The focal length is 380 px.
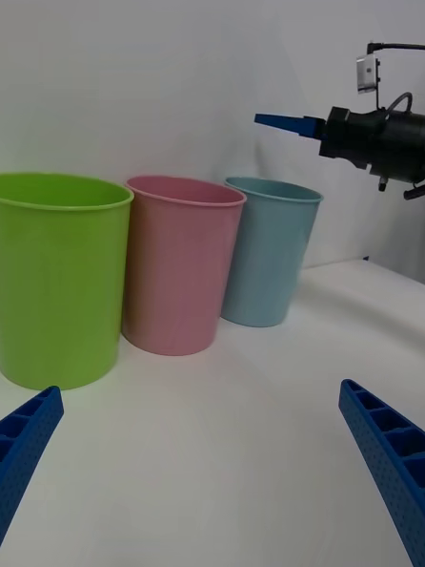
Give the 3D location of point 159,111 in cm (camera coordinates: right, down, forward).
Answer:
(-7.7, -25.1, 54.5)

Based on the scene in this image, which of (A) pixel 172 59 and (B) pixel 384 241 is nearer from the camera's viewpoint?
(A) pixel 172 59

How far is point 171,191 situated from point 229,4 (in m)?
0.284

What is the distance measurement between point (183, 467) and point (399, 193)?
1002 mm

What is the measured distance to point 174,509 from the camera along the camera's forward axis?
31.1 cm

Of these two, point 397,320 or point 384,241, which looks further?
point 384,241

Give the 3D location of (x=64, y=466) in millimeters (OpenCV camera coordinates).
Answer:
(-135, 166, 334)

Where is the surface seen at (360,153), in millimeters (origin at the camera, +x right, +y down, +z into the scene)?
(181, -159, 461)

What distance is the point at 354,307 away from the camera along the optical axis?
0.746m

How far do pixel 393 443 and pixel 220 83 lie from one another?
0.598 meters

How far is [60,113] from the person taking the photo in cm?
46.9

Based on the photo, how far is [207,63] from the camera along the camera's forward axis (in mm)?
564

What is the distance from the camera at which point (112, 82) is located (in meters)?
0.492

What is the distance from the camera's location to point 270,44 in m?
0.621

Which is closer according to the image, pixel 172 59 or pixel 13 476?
pixel 13 476

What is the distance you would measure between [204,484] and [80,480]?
110 mm

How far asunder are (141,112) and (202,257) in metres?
0.239

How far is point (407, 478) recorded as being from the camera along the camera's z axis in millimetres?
98

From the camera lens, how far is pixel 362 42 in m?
0.743

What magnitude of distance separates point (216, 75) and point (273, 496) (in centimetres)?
57.1

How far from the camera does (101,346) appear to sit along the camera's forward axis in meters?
0.430

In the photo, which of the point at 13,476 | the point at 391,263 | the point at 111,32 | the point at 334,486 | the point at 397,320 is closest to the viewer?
the point at 13,476

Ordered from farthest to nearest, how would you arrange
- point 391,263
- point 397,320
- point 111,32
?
point 391,263 → point 397,320 → point 111,32
